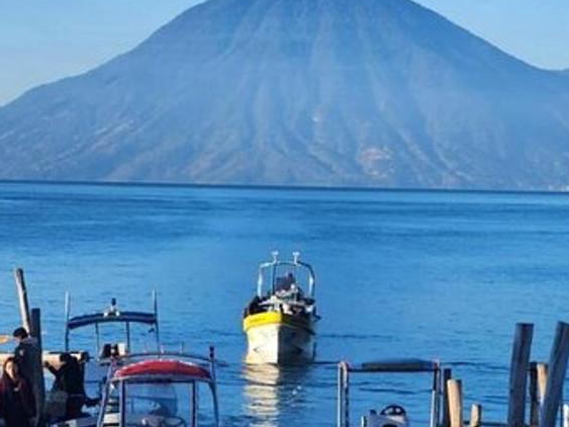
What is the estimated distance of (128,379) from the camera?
21917 mm

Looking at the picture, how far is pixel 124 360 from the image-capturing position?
78.6ft

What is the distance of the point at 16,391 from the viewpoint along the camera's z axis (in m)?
25.8

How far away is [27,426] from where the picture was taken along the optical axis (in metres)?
26.0

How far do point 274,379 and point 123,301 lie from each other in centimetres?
2742

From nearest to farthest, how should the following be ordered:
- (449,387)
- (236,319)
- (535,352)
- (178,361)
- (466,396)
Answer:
(178,361) < (449,387) < (466,396) < (535,352) < (236,319)

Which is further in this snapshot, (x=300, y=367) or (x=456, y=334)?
(x=456, y=334)

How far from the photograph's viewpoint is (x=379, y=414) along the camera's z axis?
91.2ft

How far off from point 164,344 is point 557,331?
112ft

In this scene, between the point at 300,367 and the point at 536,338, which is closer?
the point at 300,367

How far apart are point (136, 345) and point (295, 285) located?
17.1 ft

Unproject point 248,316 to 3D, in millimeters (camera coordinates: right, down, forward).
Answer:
(-1050, 2967, 53463)

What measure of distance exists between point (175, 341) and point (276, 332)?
7.82 metres

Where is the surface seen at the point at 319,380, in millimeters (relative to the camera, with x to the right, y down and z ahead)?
(922, 4356, 48091)

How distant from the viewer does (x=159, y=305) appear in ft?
240

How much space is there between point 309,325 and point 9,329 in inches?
459

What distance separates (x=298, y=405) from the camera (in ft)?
140

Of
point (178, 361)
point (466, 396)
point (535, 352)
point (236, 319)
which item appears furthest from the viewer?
point (236, 319)

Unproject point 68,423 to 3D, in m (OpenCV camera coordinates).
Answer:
(-3.08, 2.99, 26.45)

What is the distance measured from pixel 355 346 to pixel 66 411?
3183 centimetres

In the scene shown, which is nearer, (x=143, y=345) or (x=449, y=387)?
(x=449, y=387)

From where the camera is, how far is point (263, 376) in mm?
48797

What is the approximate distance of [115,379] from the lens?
2197 cm
